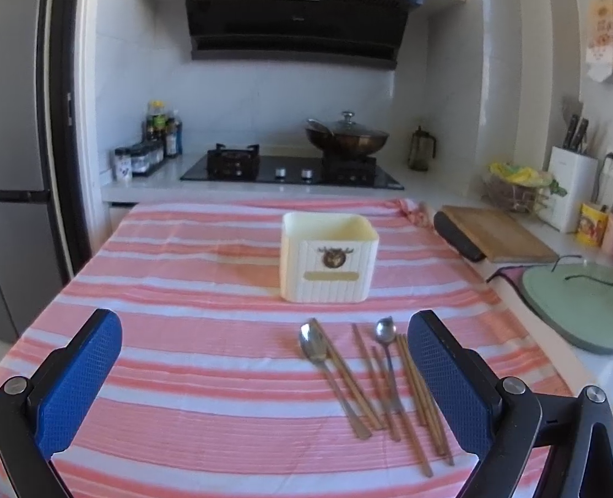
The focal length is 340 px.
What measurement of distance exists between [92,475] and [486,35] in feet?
4.659

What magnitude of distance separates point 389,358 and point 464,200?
0.776 meters

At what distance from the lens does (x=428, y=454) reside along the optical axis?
0.325 metres

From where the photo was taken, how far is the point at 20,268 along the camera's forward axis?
0.957 m

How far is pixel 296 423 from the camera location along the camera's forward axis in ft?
1.200

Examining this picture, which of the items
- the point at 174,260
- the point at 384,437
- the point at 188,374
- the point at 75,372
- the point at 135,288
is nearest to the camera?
the point at 75,372

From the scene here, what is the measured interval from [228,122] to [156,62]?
44.5cm

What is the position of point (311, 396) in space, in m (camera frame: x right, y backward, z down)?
(0.010, -0.408, 0.189)

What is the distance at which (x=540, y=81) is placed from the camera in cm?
85.2

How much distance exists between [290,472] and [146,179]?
3.252 feet

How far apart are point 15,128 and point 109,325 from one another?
1146 millimetres

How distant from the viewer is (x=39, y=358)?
1.195 feet

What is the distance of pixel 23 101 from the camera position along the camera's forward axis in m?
0.707

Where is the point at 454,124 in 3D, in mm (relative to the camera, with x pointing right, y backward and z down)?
(591, -1175, -463)

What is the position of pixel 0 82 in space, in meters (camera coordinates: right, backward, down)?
(-0.982, -0.664, -0.522)

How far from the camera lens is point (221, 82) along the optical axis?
1.325 m

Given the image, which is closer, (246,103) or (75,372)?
(75,372)

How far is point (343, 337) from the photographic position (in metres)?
0.520

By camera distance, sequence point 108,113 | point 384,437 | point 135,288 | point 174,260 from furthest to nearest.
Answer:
point 108,113
point 174,260
point 135,288
point 384,437

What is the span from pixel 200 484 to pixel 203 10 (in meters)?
1.388

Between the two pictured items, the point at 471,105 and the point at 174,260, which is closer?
the point at 174,260

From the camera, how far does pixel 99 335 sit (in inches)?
3.53

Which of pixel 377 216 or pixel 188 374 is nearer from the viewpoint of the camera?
pixel 188 374
